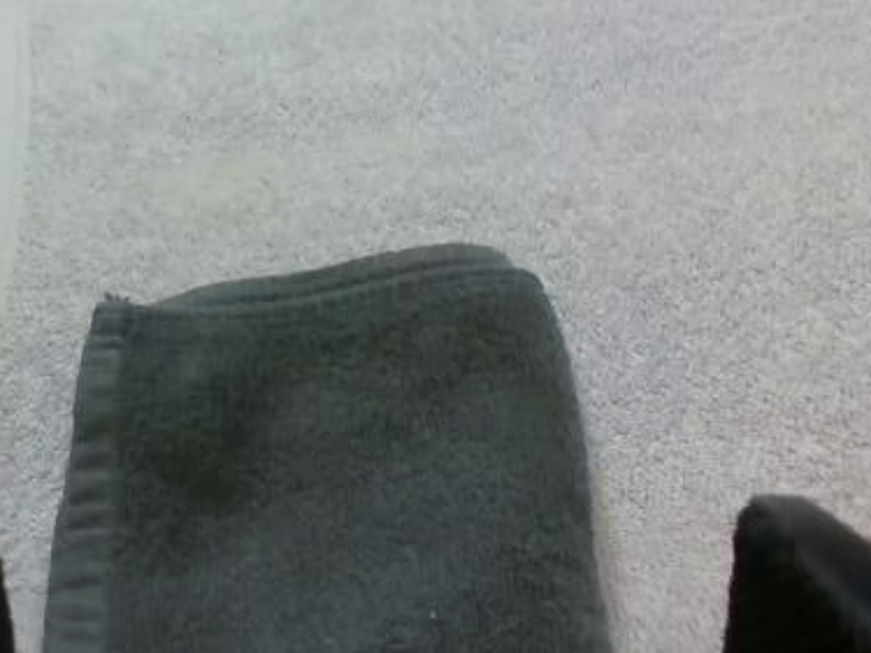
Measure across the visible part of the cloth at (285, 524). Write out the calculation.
Actual span ≈ 13.5 cm
Edges: (57, 533), (588, 513)
Span in pixels = √((588 − 57)² + (533 − 513)²) = 531 px
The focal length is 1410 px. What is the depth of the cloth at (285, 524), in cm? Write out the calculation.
Depth = focal length × actual span ÷ span in pixels = 1410 × 13.5 ÷ 531 = 35.8 cm
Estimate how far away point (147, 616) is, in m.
0.35
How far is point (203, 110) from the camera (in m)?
0.52
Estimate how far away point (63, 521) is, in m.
0.37
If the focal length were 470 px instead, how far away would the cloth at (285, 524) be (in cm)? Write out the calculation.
Depth = focal length × actual span ÷ span in pixels = 470 × 13.5 ÷ 531 = 11.9 cm
